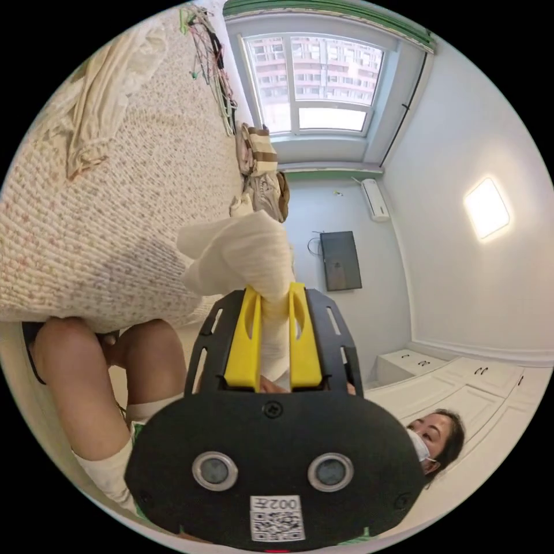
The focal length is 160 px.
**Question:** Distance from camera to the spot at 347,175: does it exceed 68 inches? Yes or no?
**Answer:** Yes

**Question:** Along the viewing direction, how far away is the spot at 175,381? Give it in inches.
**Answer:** 12.3 inches

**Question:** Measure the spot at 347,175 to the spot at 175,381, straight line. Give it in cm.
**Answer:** 346.1 centimeters

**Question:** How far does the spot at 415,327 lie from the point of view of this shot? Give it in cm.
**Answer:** 203.5 centimeters

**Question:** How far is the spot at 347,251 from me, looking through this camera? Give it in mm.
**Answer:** 2319 millimeters

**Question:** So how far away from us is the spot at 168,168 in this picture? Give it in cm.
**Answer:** 29.4 centimeters

